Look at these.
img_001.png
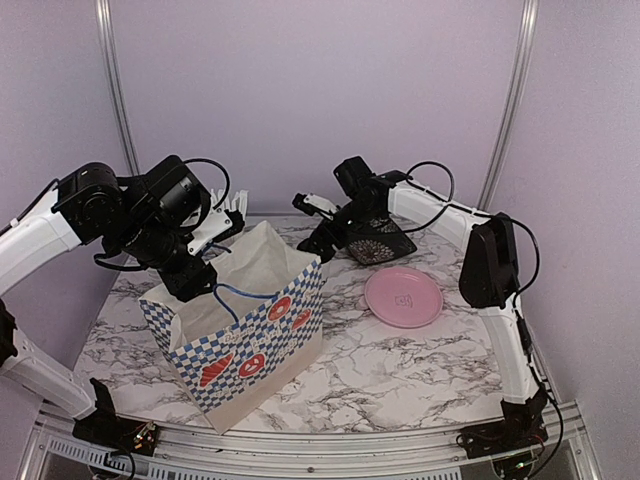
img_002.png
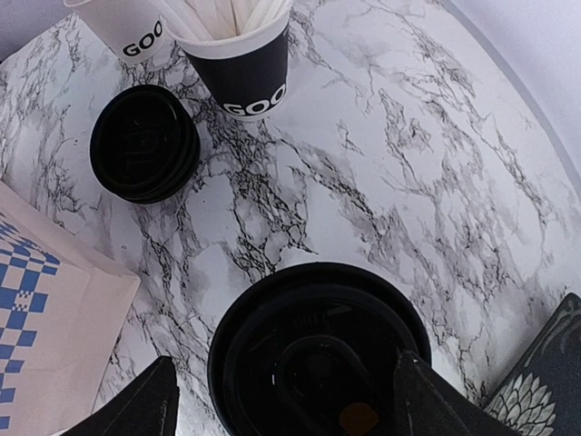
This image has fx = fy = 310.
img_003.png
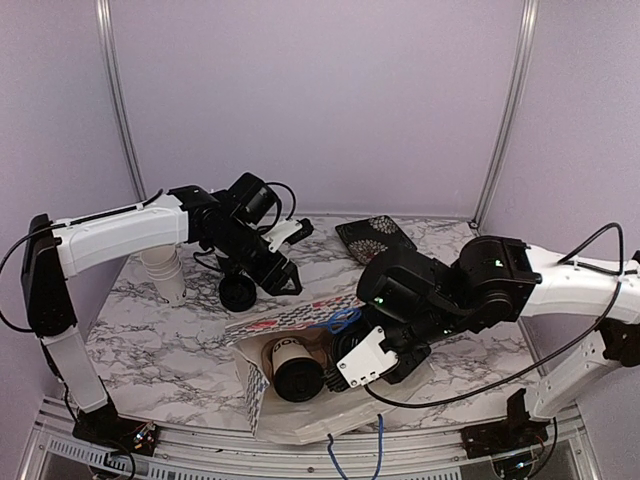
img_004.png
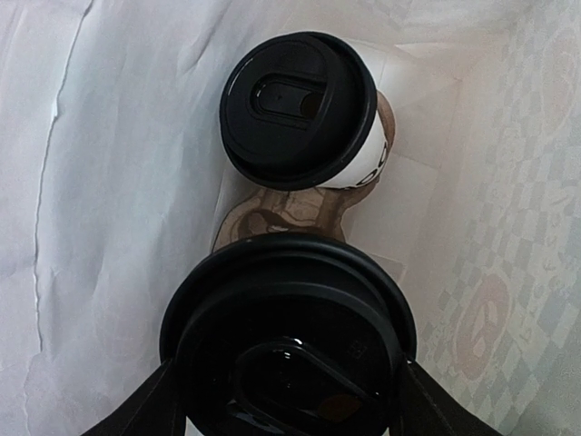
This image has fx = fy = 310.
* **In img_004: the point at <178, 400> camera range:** 0.07m
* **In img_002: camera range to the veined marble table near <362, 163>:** 0.25m
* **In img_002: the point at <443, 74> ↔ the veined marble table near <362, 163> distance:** 0.14m
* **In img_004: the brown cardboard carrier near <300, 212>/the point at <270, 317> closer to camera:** the point at <270, 317>
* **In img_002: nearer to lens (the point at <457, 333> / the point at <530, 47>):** the point at <457, 333>
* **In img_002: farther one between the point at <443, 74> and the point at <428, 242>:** the point at <443, 74>
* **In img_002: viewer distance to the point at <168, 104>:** 0.21m
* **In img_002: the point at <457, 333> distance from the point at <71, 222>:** 0.36m
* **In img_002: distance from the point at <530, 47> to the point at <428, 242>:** 0.26m
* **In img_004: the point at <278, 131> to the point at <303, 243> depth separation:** 0.07m
